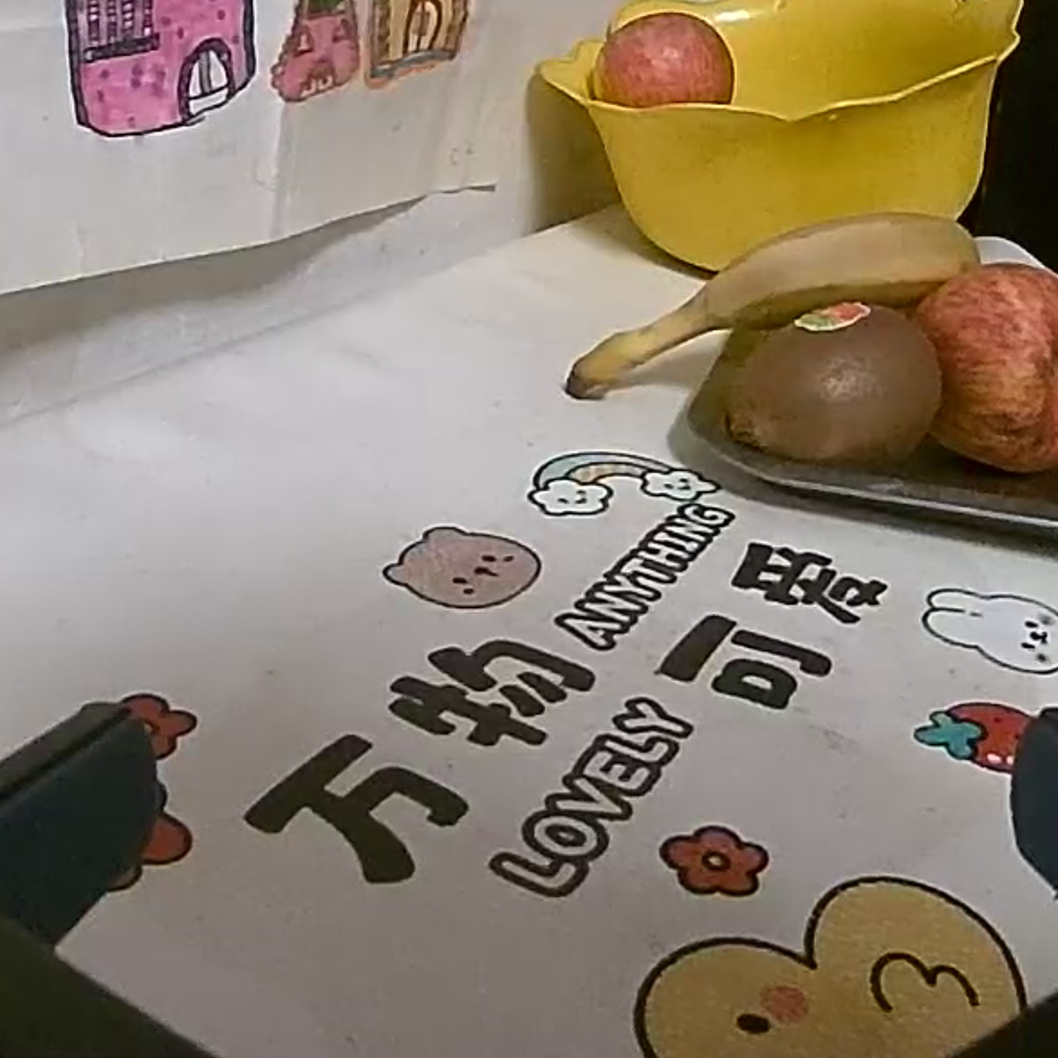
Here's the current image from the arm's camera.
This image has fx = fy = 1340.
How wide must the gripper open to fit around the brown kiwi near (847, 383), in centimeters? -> 4.4
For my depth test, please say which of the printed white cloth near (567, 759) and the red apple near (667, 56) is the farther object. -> red apple
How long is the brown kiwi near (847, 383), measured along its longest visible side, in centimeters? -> 6.3
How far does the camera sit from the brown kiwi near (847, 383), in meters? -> 0.370
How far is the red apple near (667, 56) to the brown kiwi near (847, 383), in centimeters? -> 26.7
